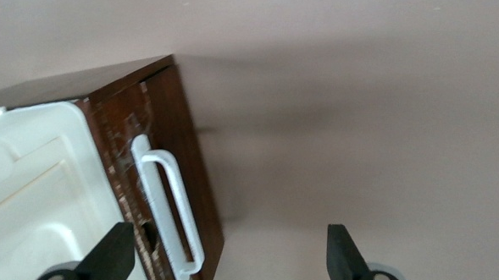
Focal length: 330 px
Question: left shift needed to align gripper with the white bar handle at (168, 211)?
Answer: Yes

Question: Ignoring left-right and up-down, how far ahead of the fingers along the gripper's pointing direction is the white bar handle at (168, 211)?
Answer: About 22.2 cm

